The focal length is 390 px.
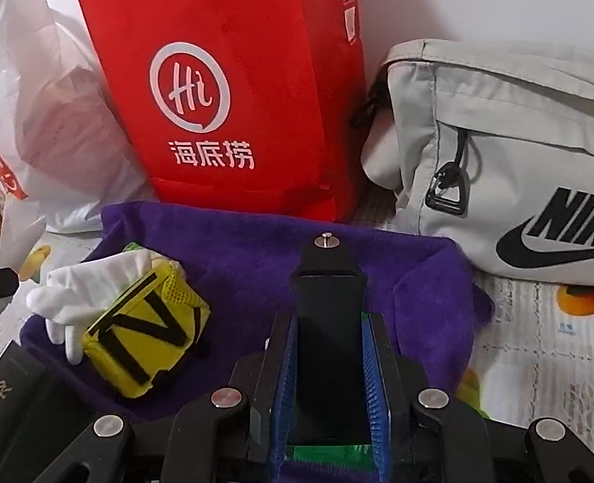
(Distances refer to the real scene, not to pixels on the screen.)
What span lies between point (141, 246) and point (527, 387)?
0.377 metres

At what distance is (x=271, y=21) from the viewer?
23.5cm

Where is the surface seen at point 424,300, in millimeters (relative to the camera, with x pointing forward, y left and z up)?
(258, -88, -42)

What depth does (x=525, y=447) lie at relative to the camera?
6.0cm

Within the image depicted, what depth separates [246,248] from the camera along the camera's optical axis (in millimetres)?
361

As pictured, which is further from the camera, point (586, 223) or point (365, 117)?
point (365, 117)

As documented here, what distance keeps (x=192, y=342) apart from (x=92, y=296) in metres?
0.100

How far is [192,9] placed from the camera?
24.5cm

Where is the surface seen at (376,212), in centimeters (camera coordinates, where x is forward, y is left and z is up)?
(38.1, -8.0, 2.8)

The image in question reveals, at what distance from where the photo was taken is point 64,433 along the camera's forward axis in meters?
0.232

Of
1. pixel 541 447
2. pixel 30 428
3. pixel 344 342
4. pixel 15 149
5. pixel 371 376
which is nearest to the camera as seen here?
pixel 541 447

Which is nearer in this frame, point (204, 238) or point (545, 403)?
point (545, 403)

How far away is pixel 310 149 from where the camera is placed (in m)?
0.299

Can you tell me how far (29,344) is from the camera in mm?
277

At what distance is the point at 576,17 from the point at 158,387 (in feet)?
1.577

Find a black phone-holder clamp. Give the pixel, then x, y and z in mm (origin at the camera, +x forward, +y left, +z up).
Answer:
(325, 301), at (114, -8, -18)

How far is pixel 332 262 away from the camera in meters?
0.118

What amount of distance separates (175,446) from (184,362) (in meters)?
0.241
